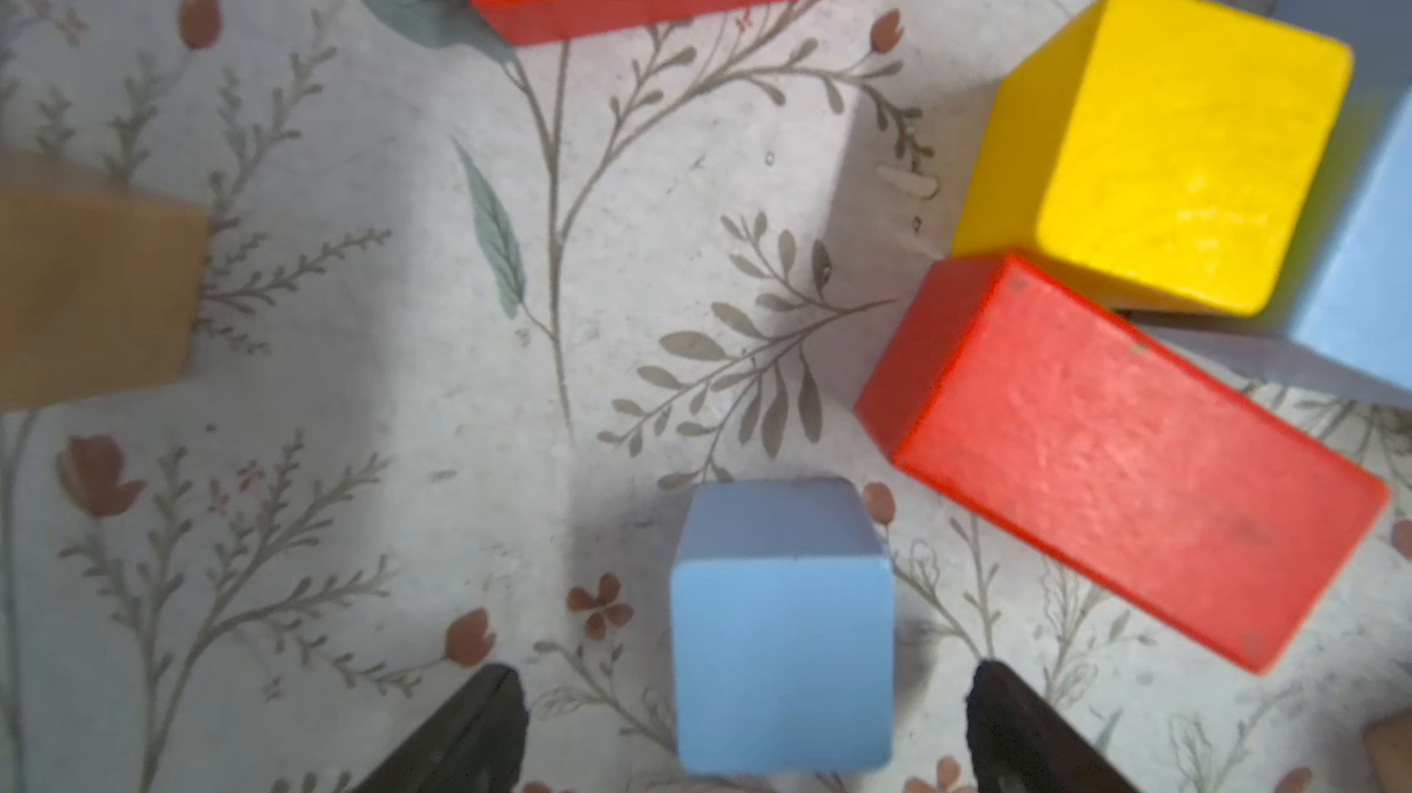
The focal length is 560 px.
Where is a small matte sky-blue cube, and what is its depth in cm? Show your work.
Position in the image: (781, 640)
Opposite edges: (670, 630), (894, 623)
Span in pixels = sqrt((894 - 670)**2 + (630 - 623)**2) = 224 px
Physical span ~ 3.0 cm
Depth = focal length * physical span / span in pixels = 560 * 3.0 / 224 = 7.5 cm
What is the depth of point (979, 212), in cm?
8.4
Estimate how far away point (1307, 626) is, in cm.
10.1
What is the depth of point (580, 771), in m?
0.10
